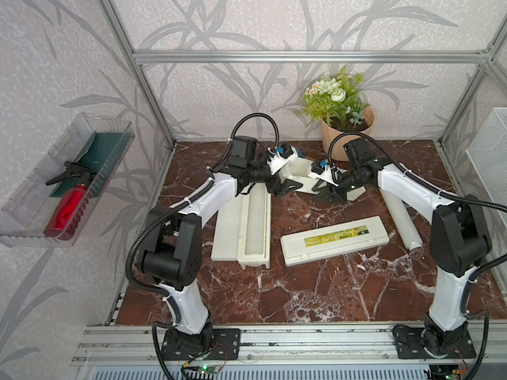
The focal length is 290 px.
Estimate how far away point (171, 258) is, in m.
0.493
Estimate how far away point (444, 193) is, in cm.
56.0
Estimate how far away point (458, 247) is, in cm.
51.0
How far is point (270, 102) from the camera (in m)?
1.135
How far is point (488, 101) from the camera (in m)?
1.001
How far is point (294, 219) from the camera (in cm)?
99.5
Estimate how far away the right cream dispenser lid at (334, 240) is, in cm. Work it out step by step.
True span ≈ 9.1 cm
Edges: (331, 226), (337, 254)
Span in the image = √((337 − 331)² + (254 − 226)²) = 29 px
Distance from the camera = focal length × true span ÷ span in the image = 290 × 9.1 ÷ 29 = 91.0 cm
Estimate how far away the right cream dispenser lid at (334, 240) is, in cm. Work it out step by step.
True span ≈ 34.4 cm
Edges: (282, 252), (385, 228)
Span in the image = √((385 − 282)² + (252 − 228)²) = 106 px
Distance from the camera = focal length × true span ÷ span in the image = 290 × 34.4 ÷ 106 = 94.1 cm
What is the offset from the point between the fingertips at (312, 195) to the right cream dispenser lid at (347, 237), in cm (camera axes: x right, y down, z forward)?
11.3, 13.8, 3.6
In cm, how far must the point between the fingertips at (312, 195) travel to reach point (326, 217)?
15.9
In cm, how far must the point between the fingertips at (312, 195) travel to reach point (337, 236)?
16.0
